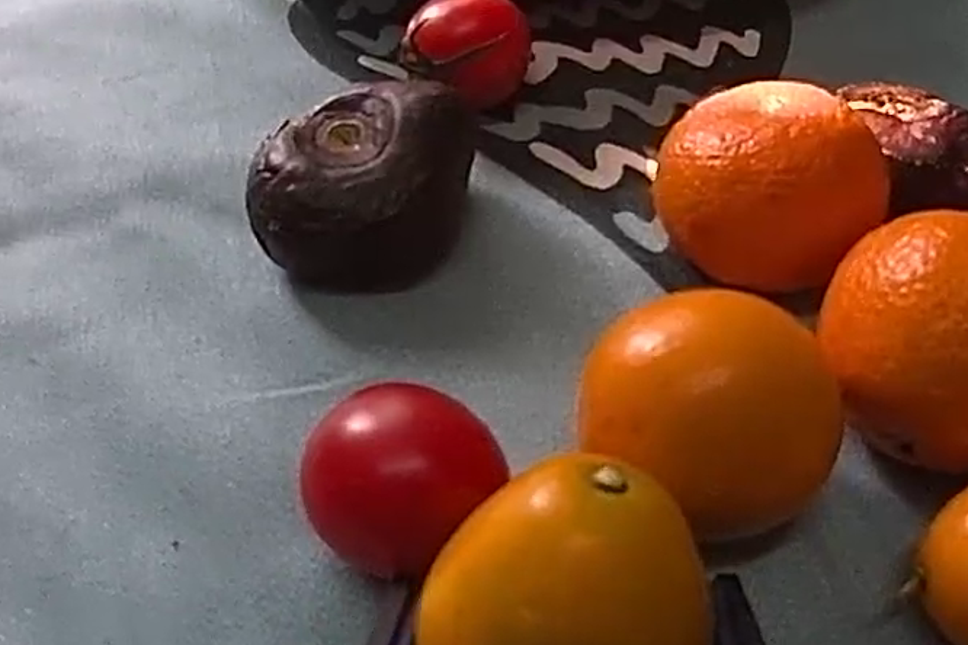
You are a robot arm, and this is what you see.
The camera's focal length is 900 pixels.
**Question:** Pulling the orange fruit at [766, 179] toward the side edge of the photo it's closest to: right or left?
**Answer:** Right

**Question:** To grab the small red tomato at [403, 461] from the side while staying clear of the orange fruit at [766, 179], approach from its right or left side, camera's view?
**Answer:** Left

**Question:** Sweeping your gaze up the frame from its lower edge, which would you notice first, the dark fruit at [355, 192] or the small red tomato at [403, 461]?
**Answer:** The small red tomato

